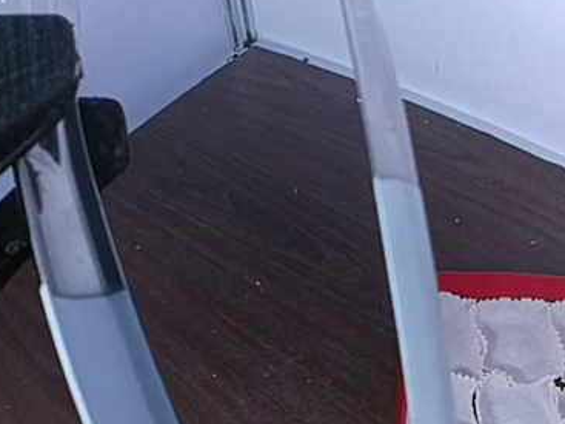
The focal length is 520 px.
depth to the point at [341, 395] = 368 mm
depth to the point at [16, 47] = 71 mm
camera proximity the point at [479, 380] vs the point at [311, 188] = The point at [479, 380]
deeper object, the point at [127, 6] vs the point at [328, 207] = The point at [127, 6]
the point at [182, 159] distance from viewpoint = 570 mm
distance between the point at [16, 47] and the point at [127, 6] = 572 mm
